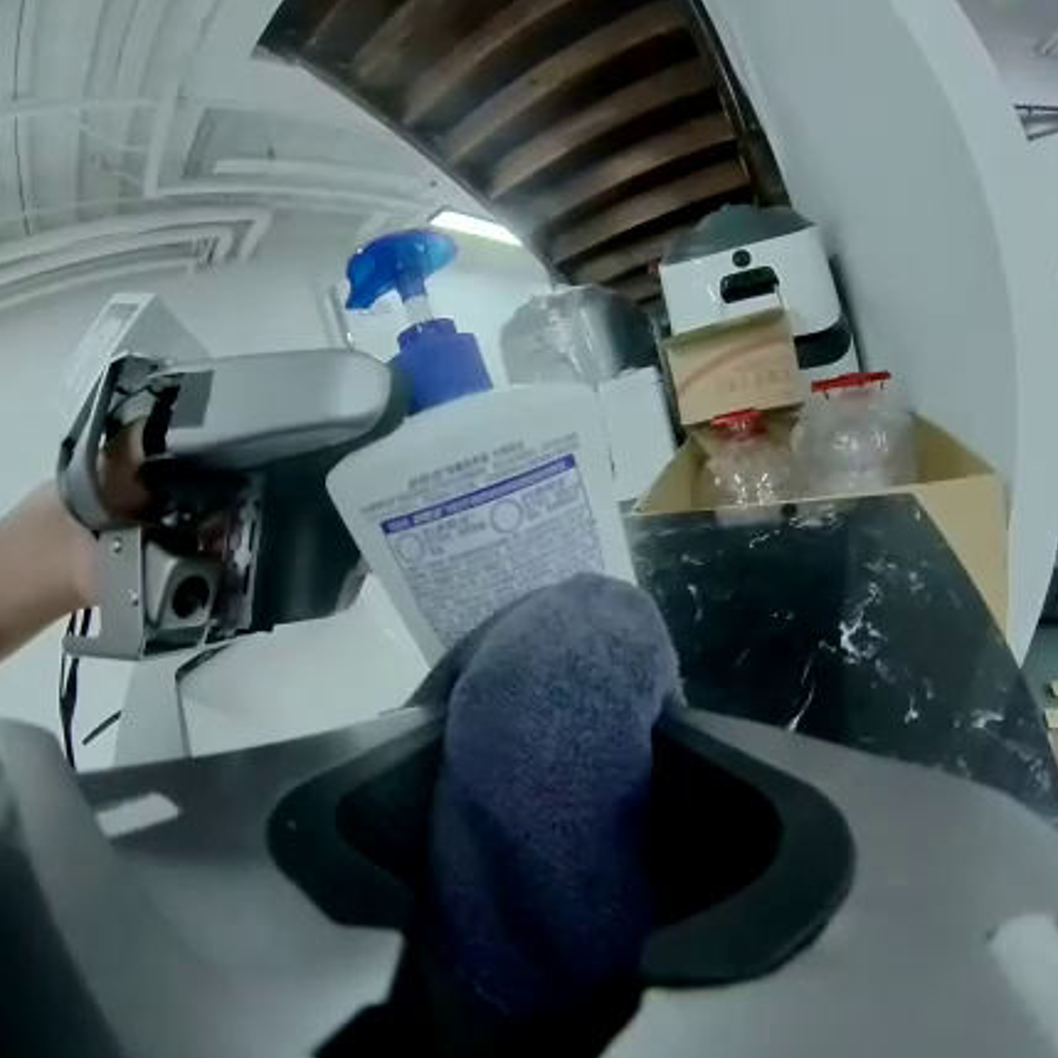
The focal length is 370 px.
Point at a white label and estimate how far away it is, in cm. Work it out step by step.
Position in the image: (492, 529)
Edge pixels: (402, 575), (584, 487)
Size in the image = √((584 - 402)² + (575 - 487)²) = 202 px
Actual size ≈ 6.1 cm
Depth = focal length · actual size / size in the image = 370 · 6.1 / 202 = 11.2 cm
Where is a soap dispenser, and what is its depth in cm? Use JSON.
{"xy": [432, 366], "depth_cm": 10.1}
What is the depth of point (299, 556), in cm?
14.6
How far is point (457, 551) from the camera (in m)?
0.105
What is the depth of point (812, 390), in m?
0.701
